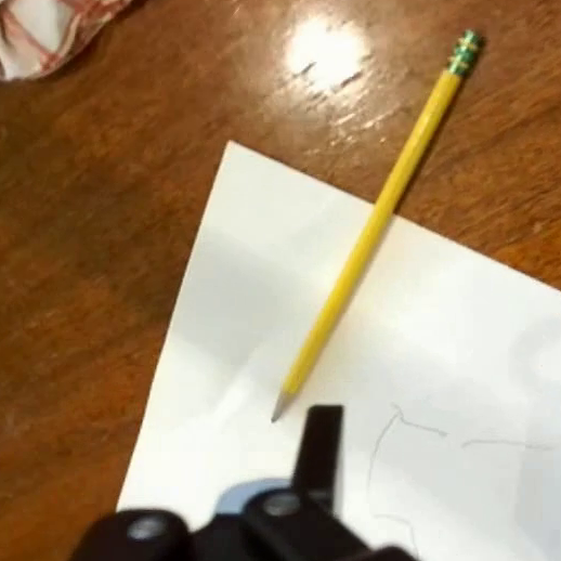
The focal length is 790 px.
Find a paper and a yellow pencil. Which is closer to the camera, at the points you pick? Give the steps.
Paper: at (530, 408), depth ≈ 30.7 cm
Yellow pencil: at (468, 46), depth ≈ 27.6 cm
Comparison: 27.6 < 30.7
Closer to the camera: yellow pencil
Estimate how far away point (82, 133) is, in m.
0.33
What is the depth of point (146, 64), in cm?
31.3
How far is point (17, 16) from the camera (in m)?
0.31
